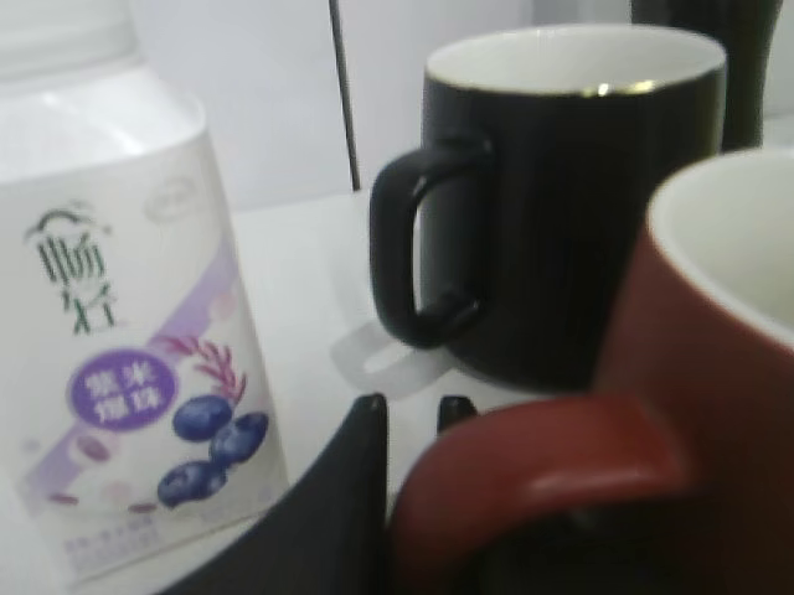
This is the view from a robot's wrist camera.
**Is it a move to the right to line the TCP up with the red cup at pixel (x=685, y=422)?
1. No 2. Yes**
2

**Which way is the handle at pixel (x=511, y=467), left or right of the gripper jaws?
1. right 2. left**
1

